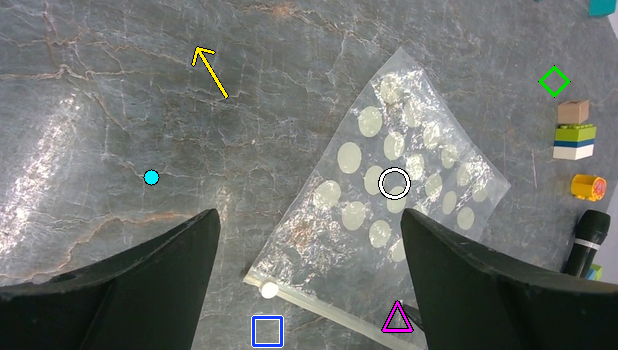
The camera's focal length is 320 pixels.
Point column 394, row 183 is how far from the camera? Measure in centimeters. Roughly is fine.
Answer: 34
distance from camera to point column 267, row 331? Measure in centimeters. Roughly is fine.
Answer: 28
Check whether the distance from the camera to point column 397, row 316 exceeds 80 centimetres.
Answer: no
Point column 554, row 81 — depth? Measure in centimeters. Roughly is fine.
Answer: 48
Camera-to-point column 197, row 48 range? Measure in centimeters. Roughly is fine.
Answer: 22
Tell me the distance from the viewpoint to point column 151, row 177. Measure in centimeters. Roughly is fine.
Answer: 22
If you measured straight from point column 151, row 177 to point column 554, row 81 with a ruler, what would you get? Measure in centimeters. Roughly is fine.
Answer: 57
